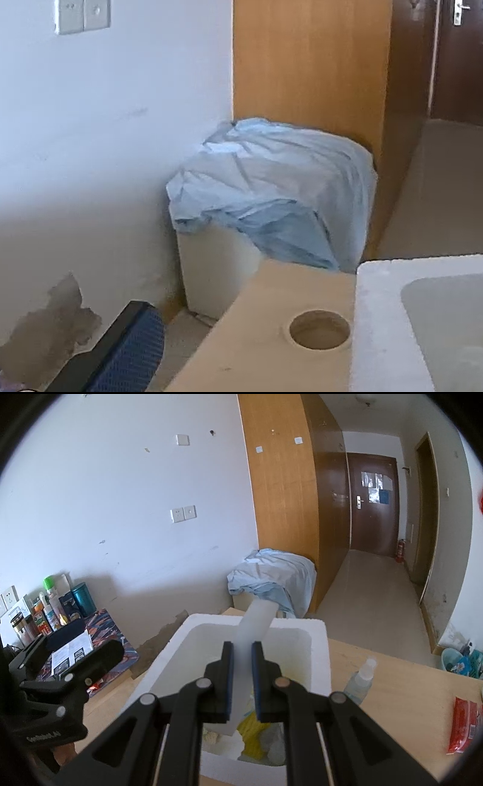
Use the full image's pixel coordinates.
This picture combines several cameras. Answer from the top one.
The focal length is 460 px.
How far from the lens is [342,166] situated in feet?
4.693

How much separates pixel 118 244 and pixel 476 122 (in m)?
3.401

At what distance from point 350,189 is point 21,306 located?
104.2 cm

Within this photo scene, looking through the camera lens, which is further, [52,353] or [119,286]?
[119,286]

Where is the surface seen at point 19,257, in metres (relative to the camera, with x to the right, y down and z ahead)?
(-0.512, 0.140, 0.947)

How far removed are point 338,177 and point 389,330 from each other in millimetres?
1221

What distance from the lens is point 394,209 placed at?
2.200 metres

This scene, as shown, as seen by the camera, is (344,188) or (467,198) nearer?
(344,188)

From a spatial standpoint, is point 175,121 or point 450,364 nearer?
point 450,364

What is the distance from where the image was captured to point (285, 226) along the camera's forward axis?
1.237 metres

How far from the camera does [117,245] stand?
4.140ft

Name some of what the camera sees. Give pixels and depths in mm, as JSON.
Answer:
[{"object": "blue sheet", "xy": [280, 180], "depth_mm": 1330}]

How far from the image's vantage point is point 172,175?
1462 millimetres

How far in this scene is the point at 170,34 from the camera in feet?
4.262

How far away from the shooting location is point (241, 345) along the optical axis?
413mm

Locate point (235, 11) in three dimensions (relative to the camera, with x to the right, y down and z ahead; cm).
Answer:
(-4.1, -67.3, 158.9)

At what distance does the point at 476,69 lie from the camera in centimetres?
337.6

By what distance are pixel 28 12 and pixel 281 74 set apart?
3.237 feet
